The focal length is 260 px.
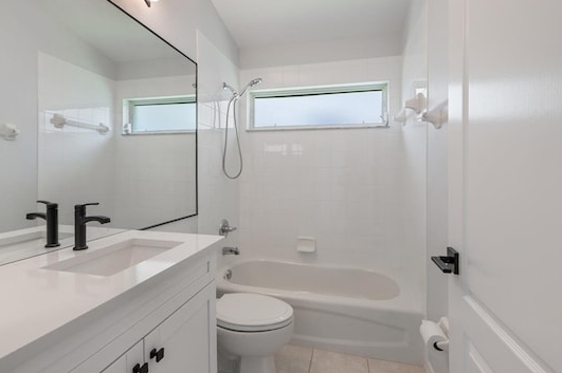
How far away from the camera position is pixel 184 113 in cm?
174

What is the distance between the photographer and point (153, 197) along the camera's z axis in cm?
152

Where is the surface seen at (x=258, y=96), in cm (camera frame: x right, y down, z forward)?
(-23, -92, 266)

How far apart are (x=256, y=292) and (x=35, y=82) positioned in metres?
1.68

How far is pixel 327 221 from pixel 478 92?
6.37 feet

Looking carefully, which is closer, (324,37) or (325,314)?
(325,314)

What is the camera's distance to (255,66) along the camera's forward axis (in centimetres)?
257

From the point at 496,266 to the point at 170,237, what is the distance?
113 cm

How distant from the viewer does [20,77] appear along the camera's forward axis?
85cm

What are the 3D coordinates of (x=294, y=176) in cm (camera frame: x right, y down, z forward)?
(13, -10, 256)

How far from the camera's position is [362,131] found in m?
2.42

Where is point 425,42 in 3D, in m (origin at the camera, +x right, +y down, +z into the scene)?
(0.85, -0.85, 1.55)

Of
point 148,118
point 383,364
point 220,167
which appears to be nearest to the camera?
point 148,118

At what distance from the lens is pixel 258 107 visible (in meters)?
2.67

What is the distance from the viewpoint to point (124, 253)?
1.13 m

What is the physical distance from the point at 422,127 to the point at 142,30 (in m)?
1.75

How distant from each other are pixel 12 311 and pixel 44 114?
72 cm

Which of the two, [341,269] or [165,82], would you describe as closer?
[165,82]

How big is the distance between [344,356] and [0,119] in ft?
7.08

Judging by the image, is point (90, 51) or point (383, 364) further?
point (383, 364)

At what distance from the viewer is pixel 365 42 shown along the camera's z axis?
92.4 inches

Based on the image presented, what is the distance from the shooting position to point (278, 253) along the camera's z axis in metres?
2.61

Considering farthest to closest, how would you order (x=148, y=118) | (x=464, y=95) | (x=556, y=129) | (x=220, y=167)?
(x=220, y=167), (x=148, y=118), (x=464, y=95), (x=556, y=129)
